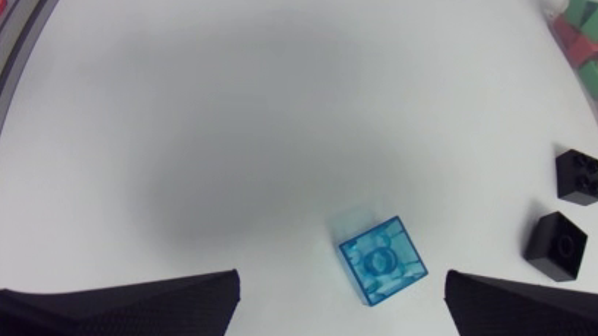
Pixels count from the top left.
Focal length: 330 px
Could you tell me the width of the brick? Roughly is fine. roughly 32 mm
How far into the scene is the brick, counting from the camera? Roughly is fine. roughly 149 mm
